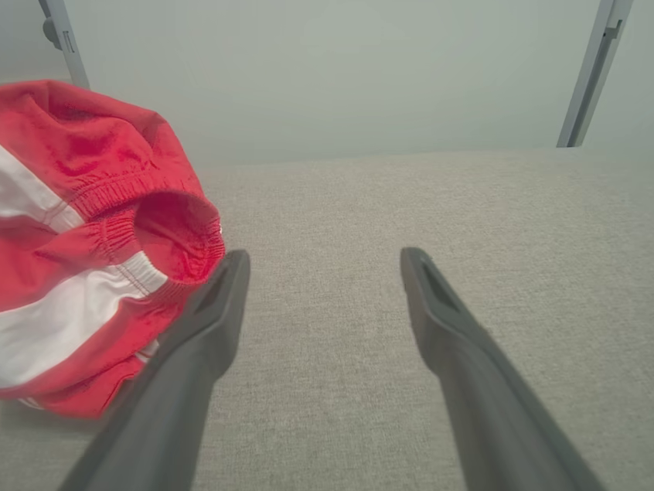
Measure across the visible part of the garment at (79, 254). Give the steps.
Physical size ≈ 18.3 cm
Edge pixels: (40, 406), (120, 102)
Apparent size = √((120 − 40)² + (406 − 102)²) = 314 px
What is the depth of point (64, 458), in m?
0.181
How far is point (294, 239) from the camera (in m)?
0.315
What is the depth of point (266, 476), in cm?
17.5
